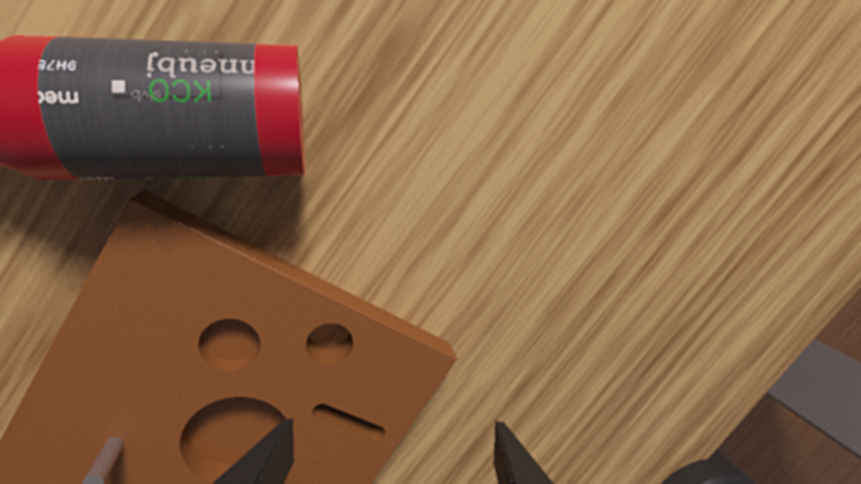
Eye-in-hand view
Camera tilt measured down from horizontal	68 deg
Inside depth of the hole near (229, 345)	1.0 cm
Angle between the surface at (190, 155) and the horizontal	34 deg
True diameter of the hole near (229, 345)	2.8 cm
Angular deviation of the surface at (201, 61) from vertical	44 deg
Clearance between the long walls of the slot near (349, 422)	1.0 cm
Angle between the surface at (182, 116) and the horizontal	0 deg
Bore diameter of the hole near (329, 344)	2.3 cm
